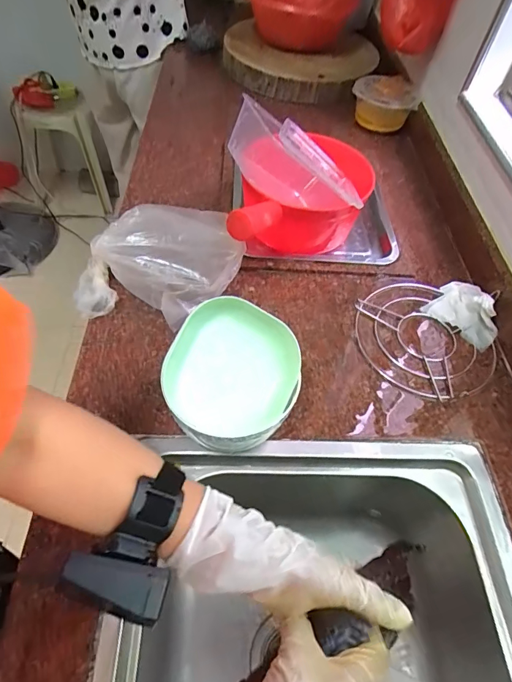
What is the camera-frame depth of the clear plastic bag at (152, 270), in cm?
55.5
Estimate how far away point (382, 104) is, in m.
0.82
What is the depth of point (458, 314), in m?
0.56
